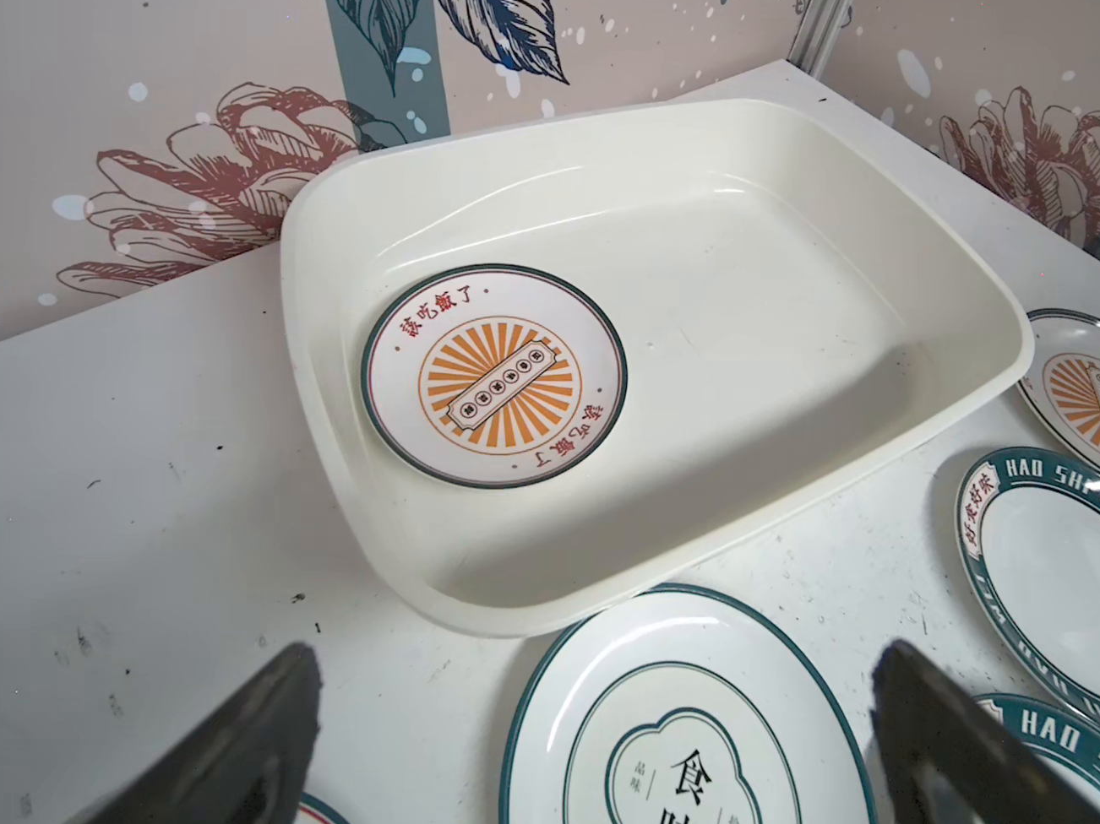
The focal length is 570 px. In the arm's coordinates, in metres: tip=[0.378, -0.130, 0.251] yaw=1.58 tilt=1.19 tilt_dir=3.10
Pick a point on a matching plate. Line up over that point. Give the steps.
Matching plate: pixel (679, 739)
Where the gripper would land: (530, 807)
Offset right in the picture ≈ 0.074 m
Offset up in the picture ≈ 0.026 m
Picture right, in the arm's axes = (cos(yaw), sin(yaw)) = (cos(1.58), sin(1.58)) = (-0.009, 1.000)
Picture up, in the arm's axes = (-sin(yaw), cos(yaw)) = (-1.000, -0.009)
Move = offset right × picture right + offset up × picture up = 0.074 × (-0.009, 1.000) + 0.026 × (-1.000, -0.009) = (-0.027, 0.074) m
Goal = tip + move = (0.378, -0.130) + (-0.027, 0.074) = (0.351, -0.056) m
Distance to move = √((-0.027)² + 0.074²) = 0.079 m
Lined up to begin with (within 0.02 m)? 0.079 ≥ 0.02, so no
